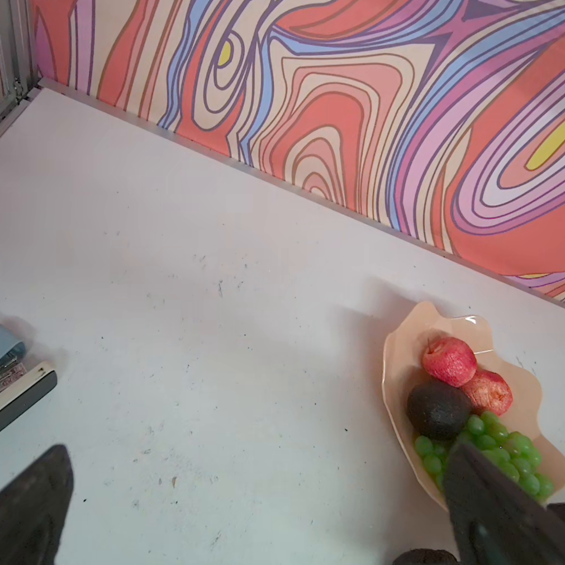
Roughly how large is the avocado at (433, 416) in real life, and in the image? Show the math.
Actual span: about 6.0 cm
Edge pixels: (425, 435), (448, 385)
Apparent span = sqrt((448 - 425)^2 + (435 - 385)^2) = 55 px
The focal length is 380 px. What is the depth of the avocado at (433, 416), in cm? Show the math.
Depth = focal length * actual span / apparent span = 380 * 6.0 / 55 = 41.5 cm
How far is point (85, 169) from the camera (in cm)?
48.3
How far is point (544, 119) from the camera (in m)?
0.518
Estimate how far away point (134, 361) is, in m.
0.382
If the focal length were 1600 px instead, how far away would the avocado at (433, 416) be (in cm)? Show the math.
Depth = focal length * actual span / apparent span = 1600 * 6.0 / 55 = 174.5 cm
